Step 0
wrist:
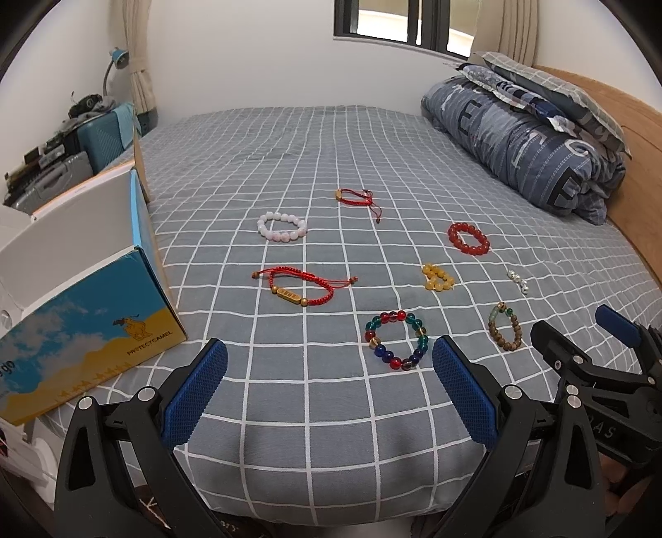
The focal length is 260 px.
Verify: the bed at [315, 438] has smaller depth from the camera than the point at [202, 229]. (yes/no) yes
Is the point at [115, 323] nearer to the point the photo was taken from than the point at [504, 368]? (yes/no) yes
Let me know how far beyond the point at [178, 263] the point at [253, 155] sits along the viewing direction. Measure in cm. 36.7
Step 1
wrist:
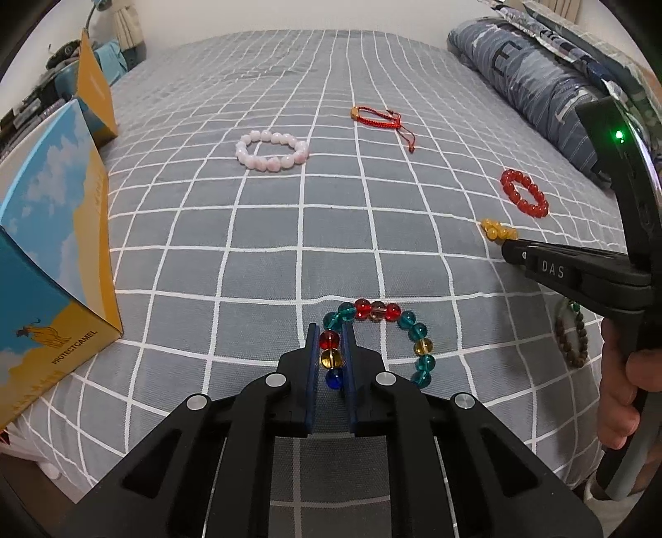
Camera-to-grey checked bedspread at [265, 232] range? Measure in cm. 16.8
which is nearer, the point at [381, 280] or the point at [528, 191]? point at [381, 280]
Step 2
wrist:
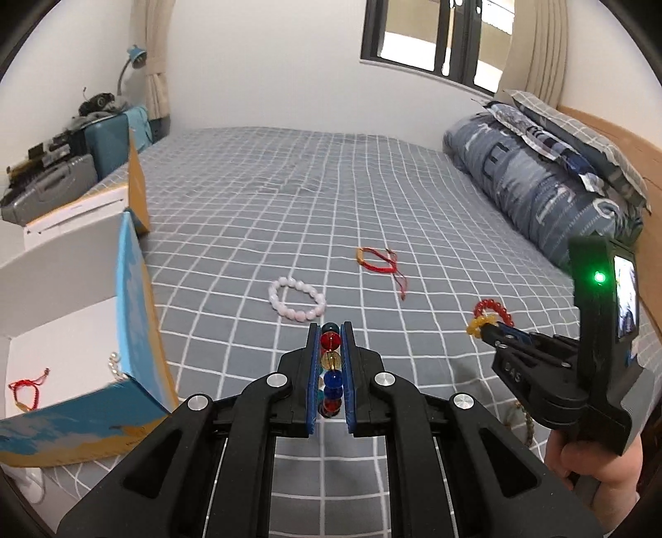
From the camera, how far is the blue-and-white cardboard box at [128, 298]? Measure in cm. 15.6
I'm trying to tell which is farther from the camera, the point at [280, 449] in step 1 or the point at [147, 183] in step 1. point at [147, 183] in step 1
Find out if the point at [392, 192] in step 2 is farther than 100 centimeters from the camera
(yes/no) no
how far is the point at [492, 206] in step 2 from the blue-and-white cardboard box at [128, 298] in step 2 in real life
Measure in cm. 101.1
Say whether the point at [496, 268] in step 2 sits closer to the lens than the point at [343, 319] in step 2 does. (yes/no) no
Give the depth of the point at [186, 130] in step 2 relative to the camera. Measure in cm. 100.8
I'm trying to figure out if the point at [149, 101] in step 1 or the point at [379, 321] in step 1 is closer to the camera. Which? point at [379, 321] in step 1
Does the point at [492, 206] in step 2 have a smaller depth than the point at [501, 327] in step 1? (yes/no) no
